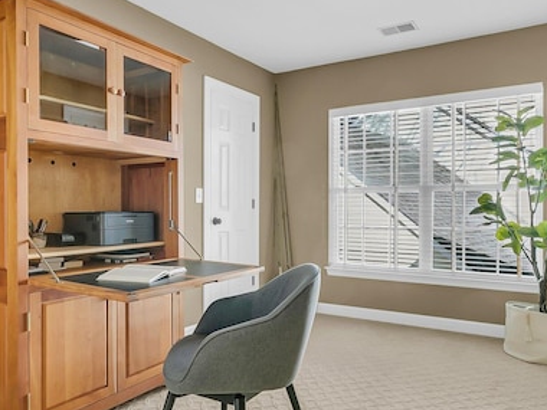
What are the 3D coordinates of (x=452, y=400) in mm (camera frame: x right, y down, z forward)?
(1057, 1156, 2506)

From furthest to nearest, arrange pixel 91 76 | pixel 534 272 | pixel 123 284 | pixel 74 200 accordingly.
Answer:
pixel 534 272 → pixel 74 200 → pixel 91 76 → pixel 123 284

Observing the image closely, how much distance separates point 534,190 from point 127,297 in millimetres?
3314

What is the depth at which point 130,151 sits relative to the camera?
2485 mm

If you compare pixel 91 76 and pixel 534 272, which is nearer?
pixel 91 76

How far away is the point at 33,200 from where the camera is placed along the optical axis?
254 centimetres

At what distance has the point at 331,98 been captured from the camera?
14.9 ft

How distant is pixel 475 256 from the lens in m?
3.78

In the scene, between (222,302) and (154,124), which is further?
(154,124)

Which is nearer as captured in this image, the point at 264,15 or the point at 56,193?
the point at 56,193

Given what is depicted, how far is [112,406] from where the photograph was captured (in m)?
2.37

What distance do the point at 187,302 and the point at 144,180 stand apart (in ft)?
4.00

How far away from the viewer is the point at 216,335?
1.62m

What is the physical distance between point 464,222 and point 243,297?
2477mm

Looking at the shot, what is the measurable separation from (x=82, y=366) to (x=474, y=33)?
3.81m

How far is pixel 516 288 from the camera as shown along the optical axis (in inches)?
140

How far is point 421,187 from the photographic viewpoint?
13.3ft

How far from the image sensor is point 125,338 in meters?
2.48

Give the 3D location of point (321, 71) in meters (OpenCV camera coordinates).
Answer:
(0.51, -1.39, 4.63)

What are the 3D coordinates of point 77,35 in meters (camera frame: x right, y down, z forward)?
(-0.97, -0.83, 2.22)

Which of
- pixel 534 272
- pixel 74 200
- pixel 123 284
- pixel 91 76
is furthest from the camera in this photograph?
pixel 534 272

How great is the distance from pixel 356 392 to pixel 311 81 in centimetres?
320

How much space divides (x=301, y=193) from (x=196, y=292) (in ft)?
5.30
